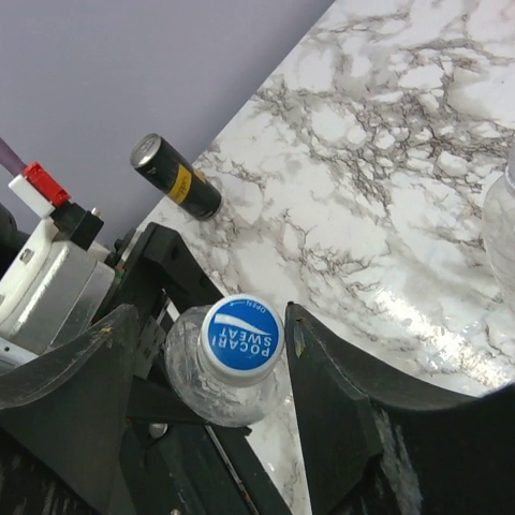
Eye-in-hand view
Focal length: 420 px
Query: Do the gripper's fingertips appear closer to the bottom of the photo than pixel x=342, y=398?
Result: no
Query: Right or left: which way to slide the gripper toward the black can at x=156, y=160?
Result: left
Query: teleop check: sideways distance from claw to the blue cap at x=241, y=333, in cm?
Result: 1.1 cm to the right
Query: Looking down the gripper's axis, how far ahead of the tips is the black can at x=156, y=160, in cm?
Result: 36.6 cm
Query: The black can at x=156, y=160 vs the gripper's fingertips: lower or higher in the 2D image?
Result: higher
